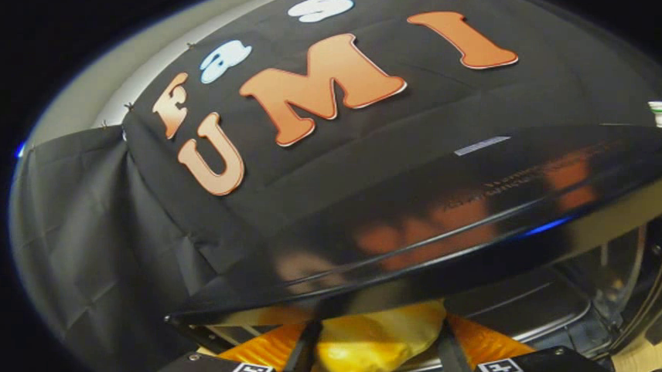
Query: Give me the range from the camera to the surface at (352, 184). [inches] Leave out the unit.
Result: 26.6
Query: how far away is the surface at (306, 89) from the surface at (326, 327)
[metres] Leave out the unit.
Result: 0.648
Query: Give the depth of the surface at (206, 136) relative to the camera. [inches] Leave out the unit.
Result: 30.6
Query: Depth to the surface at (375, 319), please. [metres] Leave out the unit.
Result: 0.103
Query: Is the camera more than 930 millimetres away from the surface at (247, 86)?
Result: No.
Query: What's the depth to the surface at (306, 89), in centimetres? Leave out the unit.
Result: 63.2
